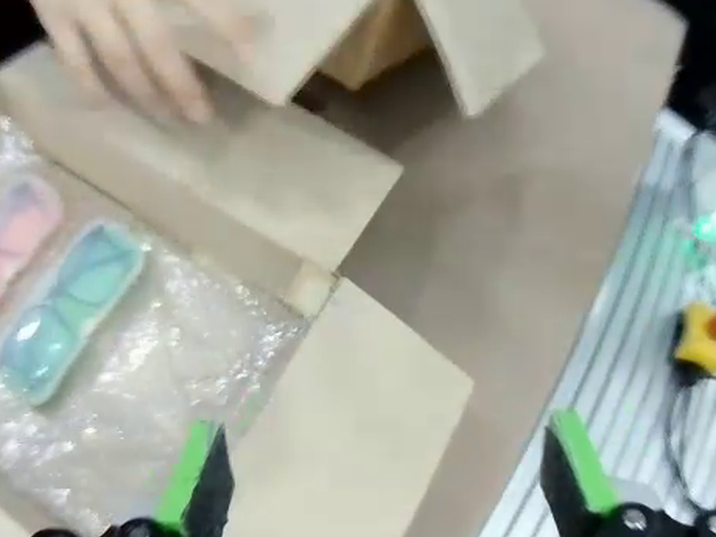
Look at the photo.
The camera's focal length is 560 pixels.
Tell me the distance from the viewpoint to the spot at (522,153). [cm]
56.8cm
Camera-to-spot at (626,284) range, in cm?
71.4cm
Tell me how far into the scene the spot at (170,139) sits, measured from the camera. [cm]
40.9cm
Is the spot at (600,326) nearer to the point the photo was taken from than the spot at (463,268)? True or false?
false
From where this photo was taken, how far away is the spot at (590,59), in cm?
66.7cm
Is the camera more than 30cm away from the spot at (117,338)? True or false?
true
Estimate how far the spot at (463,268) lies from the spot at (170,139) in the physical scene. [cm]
27.2cm
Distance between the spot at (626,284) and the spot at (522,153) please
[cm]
28.2cm
